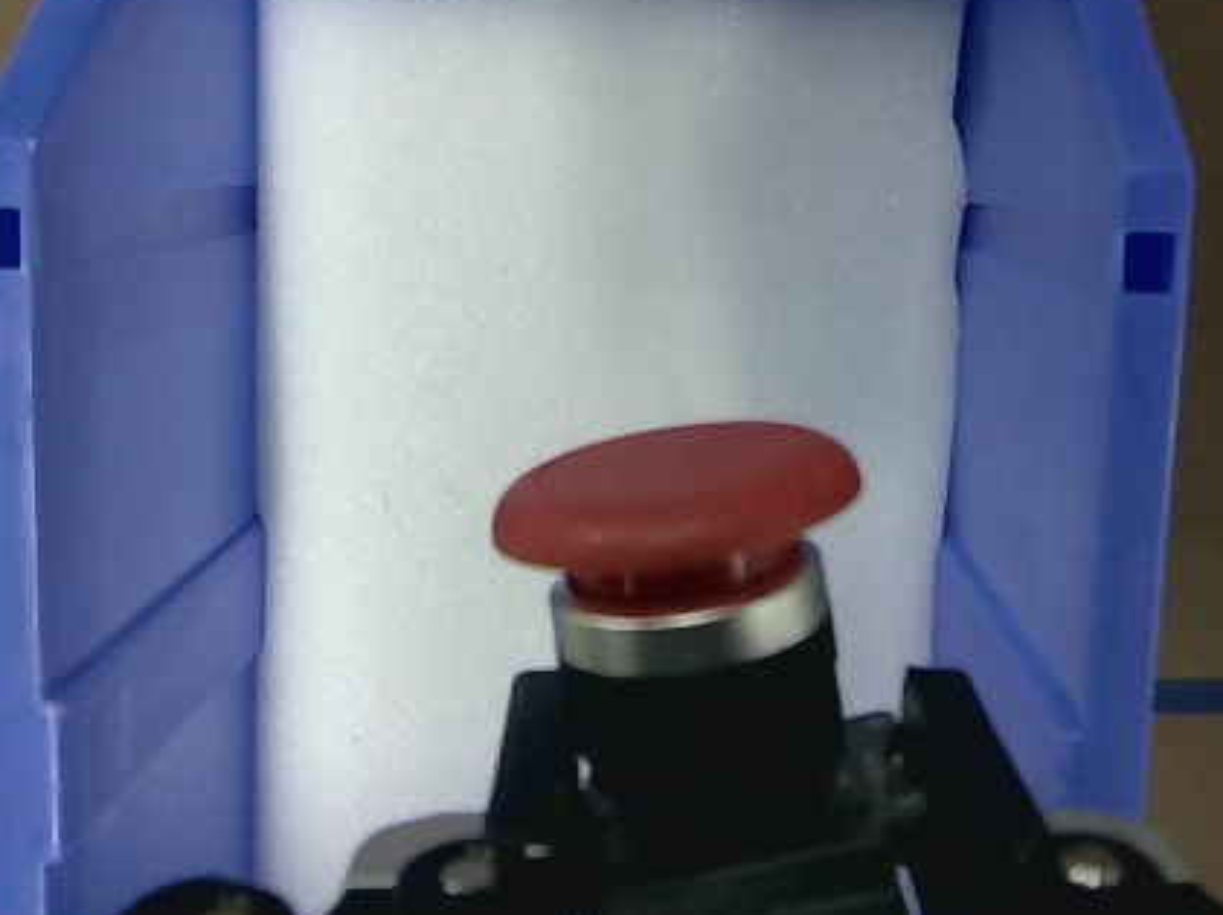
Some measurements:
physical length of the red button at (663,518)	0.037 m
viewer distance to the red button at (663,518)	0.124 m
